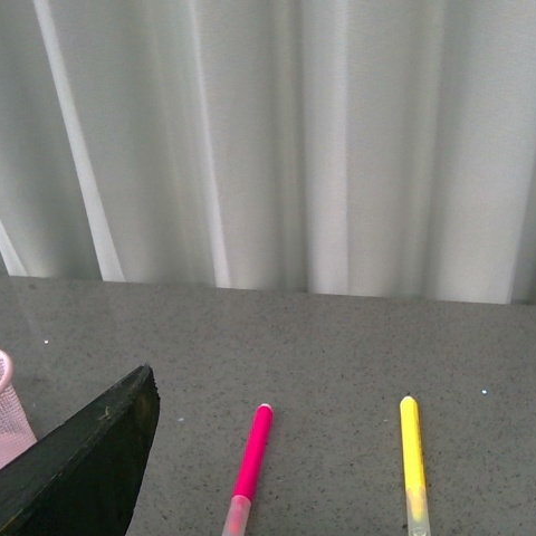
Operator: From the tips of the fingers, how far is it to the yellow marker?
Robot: 349 millimetres
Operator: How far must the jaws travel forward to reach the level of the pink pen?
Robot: 197 millimetres
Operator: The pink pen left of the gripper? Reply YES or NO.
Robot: YES
